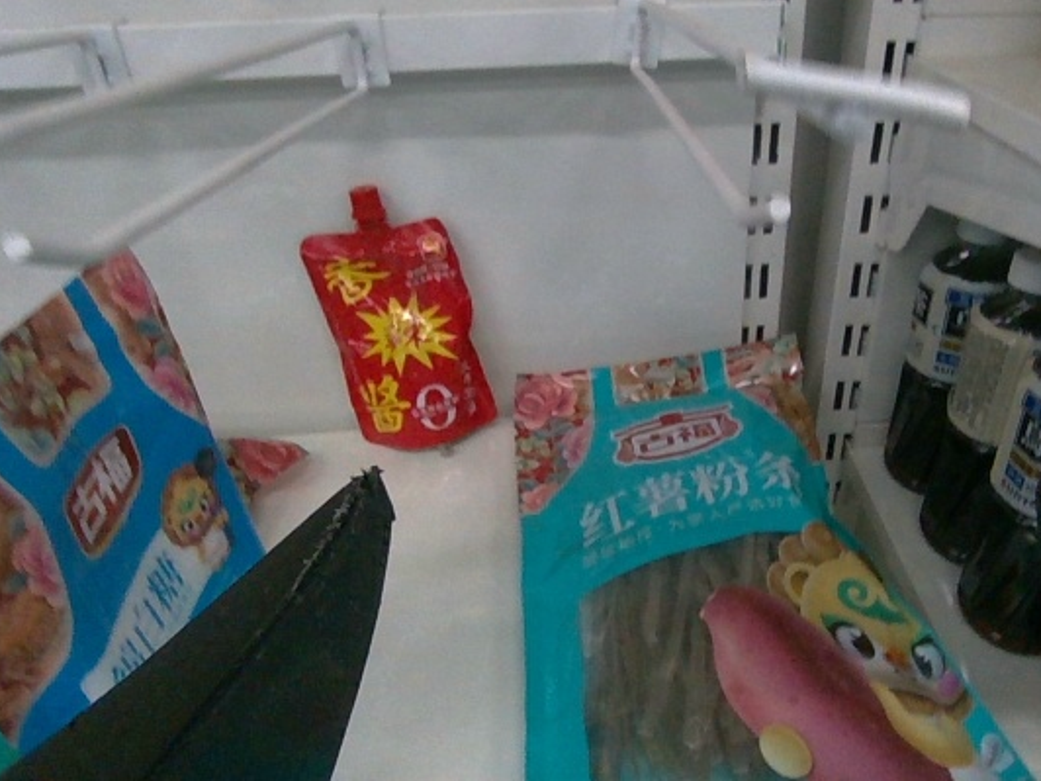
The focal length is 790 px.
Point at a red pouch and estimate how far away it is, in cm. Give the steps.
Location: (388, 282)
Edge pixels: (356, 188), (443, 444)
Apparent span = sqrt((443 - 356)^2 + (444 - 188)^2) = 270 px
Real span ≈ 17.4 cm
Distance = focal length * real span / apparent span = 790 * 17.4 / 270 = 50.9 cm
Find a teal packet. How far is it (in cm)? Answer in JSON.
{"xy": [719, 635], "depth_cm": 33.7}
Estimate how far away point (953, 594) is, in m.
0.47
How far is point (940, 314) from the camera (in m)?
0.50
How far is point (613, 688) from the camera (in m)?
0.34
